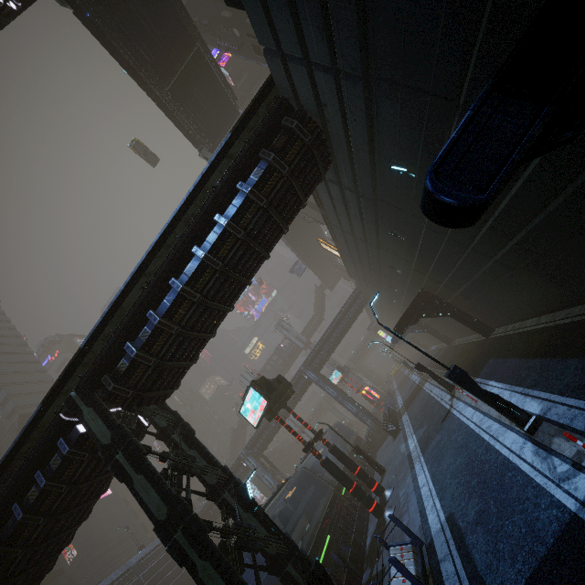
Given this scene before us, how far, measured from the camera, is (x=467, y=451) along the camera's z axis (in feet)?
36.2

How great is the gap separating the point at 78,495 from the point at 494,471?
46.4 ft

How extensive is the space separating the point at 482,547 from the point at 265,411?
37.2 ft

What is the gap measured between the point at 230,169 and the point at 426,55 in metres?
6.32

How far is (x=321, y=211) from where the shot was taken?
20391mm

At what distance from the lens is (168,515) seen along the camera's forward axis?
8305 millimetres

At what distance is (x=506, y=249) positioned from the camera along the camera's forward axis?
9.92 m

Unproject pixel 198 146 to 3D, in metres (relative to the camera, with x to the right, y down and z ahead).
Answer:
(-8.33, -12.97, 26.02)

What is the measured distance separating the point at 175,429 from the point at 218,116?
80.6 ft

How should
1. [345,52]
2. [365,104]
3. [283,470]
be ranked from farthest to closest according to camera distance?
[283,470]
[365,104]
[345,52]

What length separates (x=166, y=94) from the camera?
68.4ft

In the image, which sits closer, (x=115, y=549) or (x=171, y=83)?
(x=171, y=83)

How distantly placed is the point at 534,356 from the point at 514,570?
7.60m

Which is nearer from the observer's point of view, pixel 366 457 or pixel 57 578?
pixel 366 457

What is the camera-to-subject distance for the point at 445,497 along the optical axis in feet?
33.8

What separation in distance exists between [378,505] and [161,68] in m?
29.3

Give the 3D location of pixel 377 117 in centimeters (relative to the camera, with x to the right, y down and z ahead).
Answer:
(247, -505, 845)

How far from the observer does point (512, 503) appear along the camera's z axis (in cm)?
709

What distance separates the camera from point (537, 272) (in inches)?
409

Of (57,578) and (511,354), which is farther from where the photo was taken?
(57,578)

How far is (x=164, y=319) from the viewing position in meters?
9.98

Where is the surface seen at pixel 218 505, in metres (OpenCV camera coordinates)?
(-2.67, 7.63, 10.50)

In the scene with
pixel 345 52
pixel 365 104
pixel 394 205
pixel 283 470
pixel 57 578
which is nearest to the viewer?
pixel 345 52
